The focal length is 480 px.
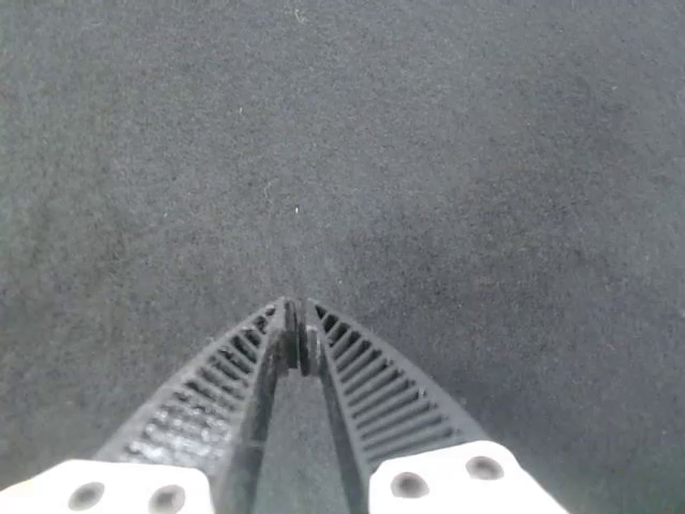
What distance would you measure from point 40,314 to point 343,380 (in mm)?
126

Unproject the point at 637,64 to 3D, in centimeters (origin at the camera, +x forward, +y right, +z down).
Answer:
(18.9, 11.7, -7.2)

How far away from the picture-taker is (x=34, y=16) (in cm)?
20.9

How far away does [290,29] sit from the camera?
201 millimetres

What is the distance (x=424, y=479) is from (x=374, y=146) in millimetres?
132

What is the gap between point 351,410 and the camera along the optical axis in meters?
0.09

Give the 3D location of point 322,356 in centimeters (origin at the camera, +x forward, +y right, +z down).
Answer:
(11.3, -0.3, 2.5)

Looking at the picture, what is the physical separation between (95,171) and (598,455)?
200mm

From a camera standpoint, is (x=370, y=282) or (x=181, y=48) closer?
(x=370, y=282)

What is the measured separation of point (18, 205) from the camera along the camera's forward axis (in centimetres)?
18.3

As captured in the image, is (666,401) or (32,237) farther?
(32,237)

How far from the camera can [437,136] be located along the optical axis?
18.4 centimetres

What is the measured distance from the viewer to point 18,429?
6.31 inches

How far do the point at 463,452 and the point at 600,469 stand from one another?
10.0 cm

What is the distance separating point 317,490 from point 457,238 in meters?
0.10

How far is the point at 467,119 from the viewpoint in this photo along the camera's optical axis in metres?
0.19

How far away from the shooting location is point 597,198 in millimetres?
174

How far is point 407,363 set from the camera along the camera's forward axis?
0.10 metres

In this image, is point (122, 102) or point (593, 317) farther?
point (122, 102)

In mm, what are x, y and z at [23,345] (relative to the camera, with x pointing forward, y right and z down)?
(168, -108, 33)

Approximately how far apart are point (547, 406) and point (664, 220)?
78 mm
